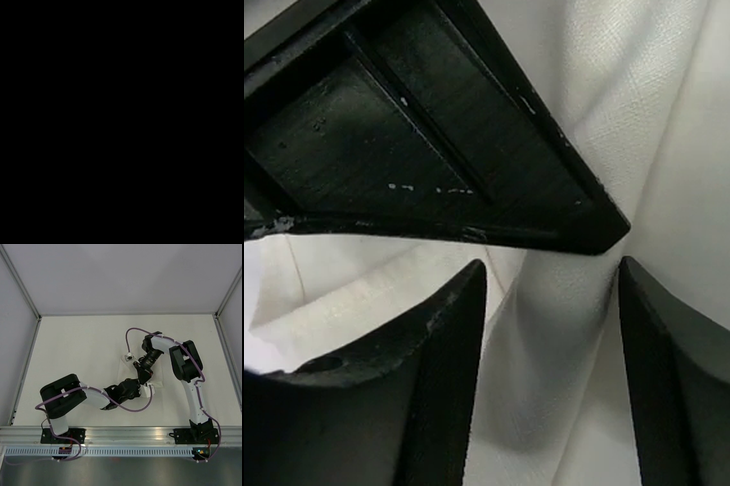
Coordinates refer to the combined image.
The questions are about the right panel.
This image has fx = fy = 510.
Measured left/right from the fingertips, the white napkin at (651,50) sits 0.028 meters right.
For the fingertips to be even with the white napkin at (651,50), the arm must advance 0.040 meters.
